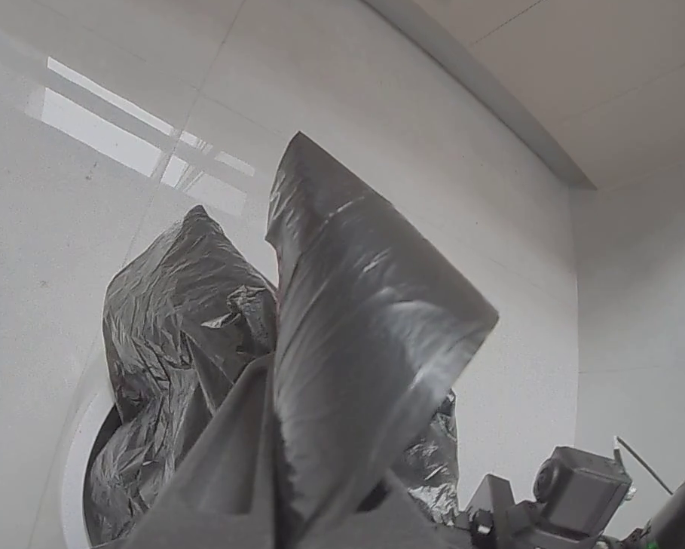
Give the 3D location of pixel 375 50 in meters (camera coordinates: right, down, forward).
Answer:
(0.084, -0.469, 0.741)

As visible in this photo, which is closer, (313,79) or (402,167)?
(313,79)

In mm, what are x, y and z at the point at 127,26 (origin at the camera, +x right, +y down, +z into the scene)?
(-294, -329, 407)

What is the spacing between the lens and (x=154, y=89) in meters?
0.434

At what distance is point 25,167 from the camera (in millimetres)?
331

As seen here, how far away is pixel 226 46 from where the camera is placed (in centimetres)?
50.9

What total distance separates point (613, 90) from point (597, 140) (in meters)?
0.203

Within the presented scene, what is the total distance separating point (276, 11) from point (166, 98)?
298mm

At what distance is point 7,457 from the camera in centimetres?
30.7

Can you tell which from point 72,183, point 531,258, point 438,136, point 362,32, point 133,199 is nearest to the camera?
point 72,183

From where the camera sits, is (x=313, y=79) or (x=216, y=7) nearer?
(x=216, y=7)

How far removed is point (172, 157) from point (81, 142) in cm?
11.6

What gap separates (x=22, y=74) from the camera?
0.322 meters

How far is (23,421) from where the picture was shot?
0.323 meters

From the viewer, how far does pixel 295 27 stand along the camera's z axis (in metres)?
0.605

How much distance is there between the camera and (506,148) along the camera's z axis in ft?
3.446

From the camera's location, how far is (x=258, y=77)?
543mm

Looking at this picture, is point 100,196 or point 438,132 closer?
point 100,196

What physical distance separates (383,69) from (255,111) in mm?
362

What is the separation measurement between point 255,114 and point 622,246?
3.920 feet

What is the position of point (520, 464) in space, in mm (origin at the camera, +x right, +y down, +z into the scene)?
(417, 458, 891)

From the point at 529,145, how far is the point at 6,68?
1.314m

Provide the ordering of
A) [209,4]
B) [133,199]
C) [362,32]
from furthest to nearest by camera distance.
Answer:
[362,32]
[209,4]
[133,199]
